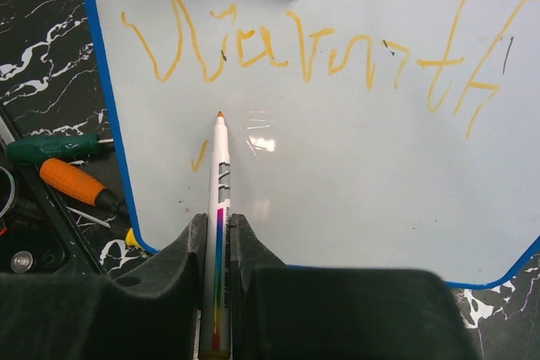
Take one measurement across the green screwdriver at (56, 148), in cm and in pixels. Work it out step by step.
Real span ≈ 8.7 cm
Edges: (6, 151), (101, 147)
Span in the image = sqrt((101 - 6)^2 + (151 - 147)^2) = 95 px
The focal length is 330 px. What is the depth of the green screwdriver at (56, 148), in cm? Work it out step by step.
Depth = focal length * real span / span in the image = 330 * 8.7 / 95 = 30.2 cm
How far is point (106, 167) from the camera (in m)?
0.327
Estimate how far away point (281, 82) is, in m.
0.179
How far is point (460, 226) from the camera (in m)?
0.226
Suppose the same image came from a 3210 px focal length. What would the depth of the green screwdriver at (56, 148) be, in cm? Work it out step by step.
Depth = focal length * real span / span in the image = 3210 * 8.7 / 95 = 294.0 cm
